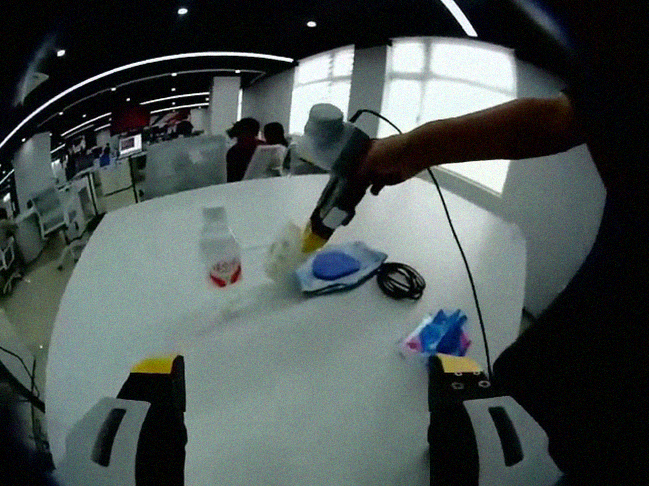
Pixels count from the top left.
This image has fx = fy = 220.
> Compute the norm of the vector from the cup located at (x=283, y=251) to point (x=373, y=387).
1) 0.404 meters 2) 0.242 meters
2
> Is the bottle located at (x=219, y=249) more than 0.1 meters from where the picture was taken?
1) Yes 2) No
1
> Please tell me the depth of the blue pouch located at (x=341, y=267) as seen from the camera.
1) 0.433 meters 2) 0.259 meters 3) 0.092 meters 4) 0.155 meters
1
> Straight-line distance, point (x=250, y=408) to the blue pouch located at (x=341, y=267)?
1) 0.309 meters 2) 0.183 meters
1
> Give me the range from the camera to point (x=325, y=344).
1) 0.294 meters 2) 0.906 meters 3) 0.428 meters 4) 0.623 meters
1
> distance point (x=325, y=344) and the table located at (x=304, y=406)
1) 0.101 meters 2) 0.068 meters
1
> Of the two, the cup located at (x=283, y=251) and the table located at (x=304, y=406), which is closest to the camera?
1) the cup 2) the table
2
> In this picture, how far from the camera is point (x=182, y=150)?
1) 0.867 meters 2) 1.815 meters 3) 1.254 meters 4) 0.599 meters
1
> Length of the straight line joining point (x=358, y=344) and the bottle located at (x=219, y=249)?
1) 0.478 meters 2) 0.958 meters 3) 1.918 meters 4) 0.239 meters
4
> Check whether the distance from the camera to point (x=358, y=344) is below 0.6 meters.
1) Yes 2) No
1
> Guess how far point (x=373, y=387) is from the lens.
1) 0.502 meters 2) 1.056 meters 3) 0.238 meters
3
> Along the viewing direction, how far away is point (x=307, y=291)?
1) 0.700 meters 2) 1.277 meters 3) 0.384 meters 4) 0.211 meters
3
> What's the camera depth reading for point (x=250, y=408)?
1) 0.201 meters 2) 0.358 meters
1
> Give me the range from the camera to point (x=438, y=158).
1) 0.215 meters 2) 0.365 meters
1
